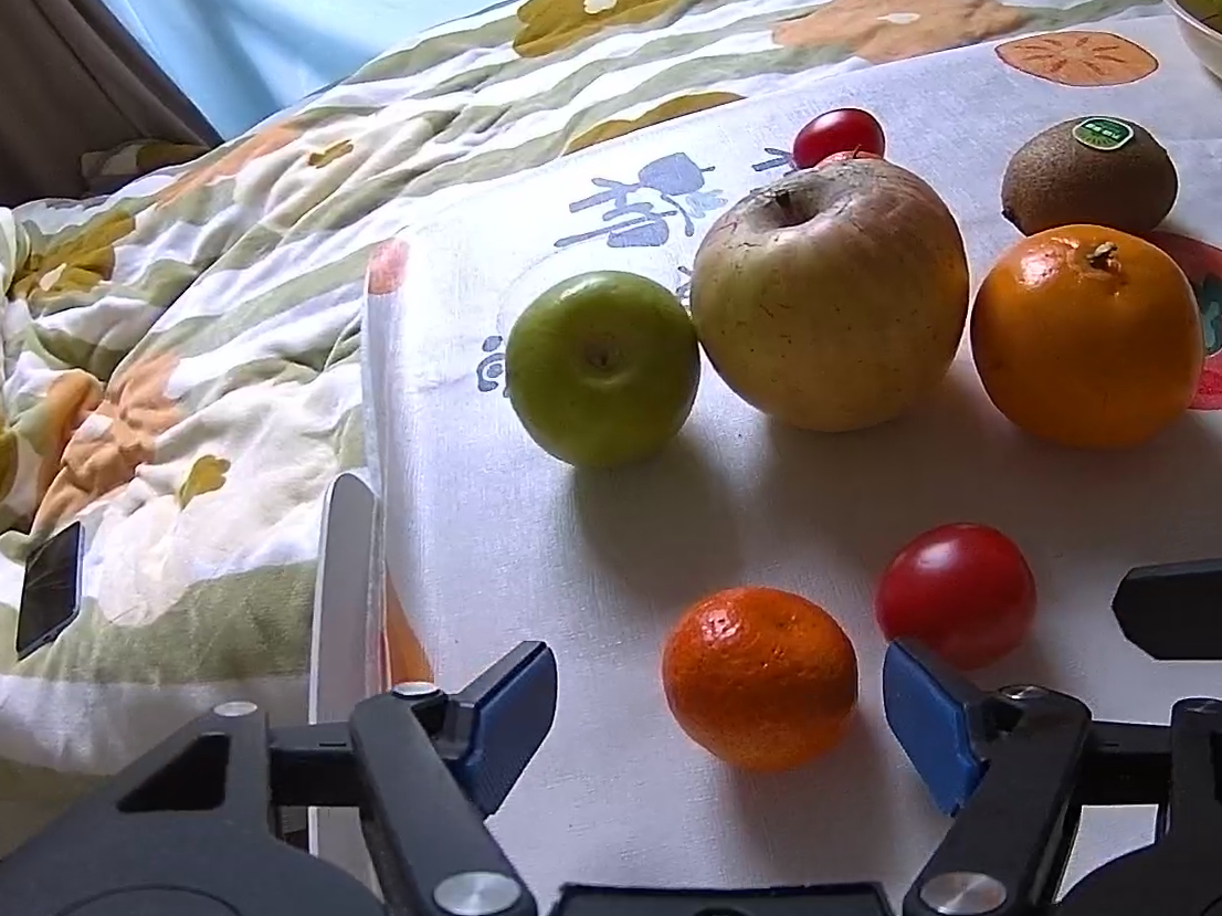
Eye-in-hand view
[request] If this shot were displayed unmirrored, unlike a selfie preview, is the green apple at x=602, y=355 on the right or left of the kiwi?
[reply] left
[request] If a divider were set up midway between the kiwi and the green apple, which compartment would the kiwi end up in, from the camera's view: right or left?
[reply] right
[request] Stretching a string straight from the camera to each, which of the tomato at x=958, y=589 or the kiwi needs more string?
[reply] the kiwi
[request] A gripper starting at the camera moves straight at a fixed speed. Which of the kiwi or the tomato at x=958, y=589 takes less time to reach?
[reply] the tomato
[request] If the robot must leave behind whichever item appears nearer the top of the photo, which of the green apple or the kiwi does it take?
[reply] the green apple
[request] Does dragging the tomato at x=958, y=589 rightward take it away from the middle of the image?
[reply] yes
